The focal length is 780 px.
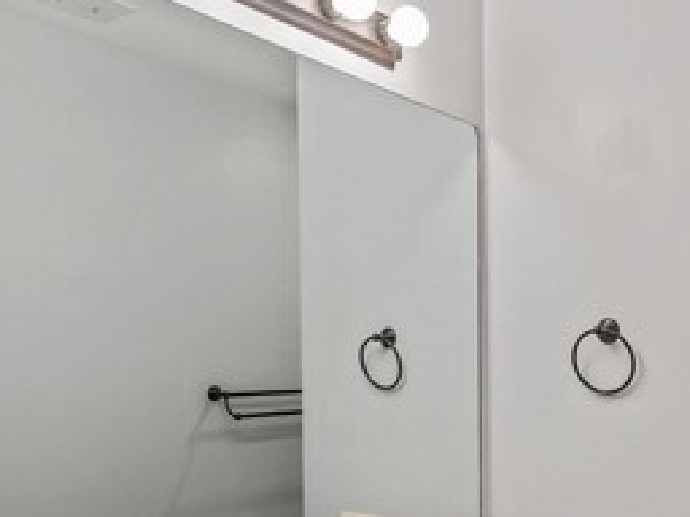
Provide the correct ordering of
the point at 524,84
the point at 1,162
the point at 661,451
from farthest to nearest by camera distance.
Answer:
the point at 524,84
the point at 661,451
the point at 1,162

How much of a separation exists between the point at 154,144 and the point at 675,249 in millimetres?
1097

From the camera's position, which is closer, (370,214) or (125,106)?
(125,106)

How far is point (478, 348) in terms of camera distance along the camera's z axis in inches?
81.5

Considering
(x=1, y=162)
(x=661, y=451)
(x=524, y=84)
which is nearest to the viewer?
(x=1, y=162)

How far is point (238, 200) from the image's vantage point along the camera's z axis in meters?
1.67

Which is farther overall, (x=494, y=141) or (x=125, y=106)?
(x=494, y=141)

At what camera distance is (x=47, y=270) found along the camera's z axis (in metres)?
1.42

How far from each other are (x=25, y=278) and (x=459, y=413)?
107 centimetres

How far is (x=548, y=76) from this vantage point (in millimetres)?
2023

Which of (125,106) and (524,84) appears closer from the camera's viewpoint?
(125,106)

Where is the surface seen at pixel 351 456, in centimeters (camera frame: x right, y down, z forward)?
(2, 45, 178)

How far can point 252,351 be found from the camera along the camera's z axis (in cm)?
164

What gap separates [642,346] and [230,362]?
92 centimetres

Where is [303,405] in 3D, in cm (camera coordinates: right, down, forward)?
(-8, 31, 170)

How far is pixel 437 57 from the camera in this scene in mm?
2061

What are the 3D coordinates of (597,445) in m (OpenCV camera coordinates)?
(0.61, 0.45, 1.80)

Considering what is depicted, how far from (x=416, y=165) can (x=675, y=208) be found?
2.17ft

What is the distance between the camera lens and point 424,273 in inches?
80.6

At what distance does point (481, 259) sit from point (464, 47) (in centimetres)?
55

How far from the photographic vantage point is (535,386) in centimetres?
195

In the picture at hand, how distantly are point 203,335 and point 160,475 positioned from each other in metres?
0.27

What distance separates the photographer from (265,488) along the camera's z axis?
5.28ft
